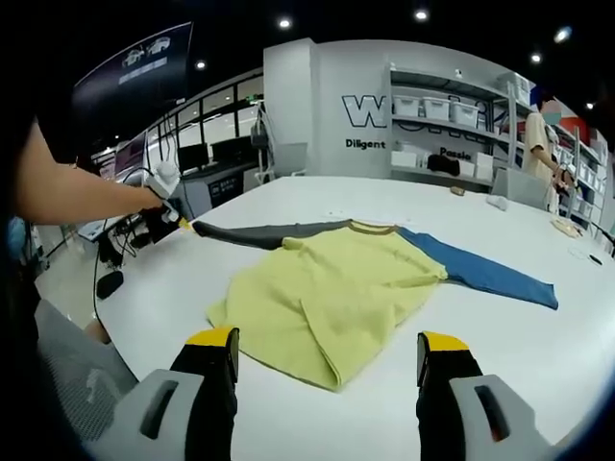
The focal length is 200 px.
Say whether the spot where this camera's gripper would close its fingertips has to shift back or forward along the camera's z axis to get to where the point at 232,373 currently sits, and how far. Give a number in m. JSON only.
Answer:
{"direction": "back", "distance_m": 0.053}

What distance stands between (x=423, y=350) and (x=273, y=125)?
280.5cm

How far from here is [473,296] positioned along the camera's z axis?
0.842 ft

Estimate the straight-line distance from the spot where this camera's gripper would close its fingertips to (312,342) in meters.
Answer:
0.116

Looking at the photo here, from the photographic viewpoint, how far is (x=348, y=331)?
22.7cm

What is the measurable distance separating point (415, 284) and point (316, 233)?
252mm

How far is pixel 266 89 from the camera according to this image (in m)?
2.098

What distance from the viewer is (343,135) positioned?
2418 millimetres

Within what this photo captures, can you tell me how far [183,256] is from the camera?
1.345 ft

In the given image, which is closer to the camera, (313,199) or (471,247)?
(471,247)

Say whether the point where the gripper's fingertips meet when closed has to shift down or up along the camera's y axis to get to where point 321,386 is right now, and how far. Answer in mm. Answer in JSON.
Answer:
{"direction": "down", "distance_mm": 95}

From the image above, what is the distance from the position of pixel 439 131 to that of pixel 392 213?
233.4 centimetres

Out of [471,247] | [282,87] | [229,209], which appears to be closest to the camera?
[471,247]

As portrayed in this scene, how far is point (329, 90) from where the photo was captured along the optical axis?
2.158 meters

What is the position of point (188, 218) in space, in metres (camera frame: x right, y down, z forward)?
(-1.586, -0.278, 2.086)

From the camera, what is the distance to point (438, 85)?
5.044ft

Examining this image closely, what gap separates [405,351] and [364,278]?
14.2 cm

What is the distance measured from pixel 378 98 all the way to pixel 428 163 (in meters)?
1.119

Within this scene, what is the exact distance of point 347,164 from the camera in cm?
258.4

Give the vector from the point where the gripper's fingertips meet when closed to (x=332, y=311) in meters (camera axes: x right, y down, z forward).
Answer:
(0.005, 0.038, 0.131)

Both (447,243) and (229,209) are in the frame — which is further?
(229,209)

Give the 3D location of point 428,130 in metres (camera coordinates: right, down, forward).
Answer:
(1.381, -1.418, 2.034)

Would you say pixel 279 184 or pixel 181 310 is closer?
pixel 181 310

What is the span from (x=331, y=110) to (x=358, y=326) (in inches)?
108.78

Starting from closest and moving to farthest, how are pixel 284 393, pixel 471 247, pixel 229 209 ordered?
pixel 284 393, pixel 471 247, pixel 229 209

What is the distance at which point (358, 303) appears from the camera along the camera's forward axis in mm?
271

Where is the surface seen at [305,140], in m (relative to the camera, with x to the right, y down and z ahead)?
(-0.180, -1.252, 2.302)
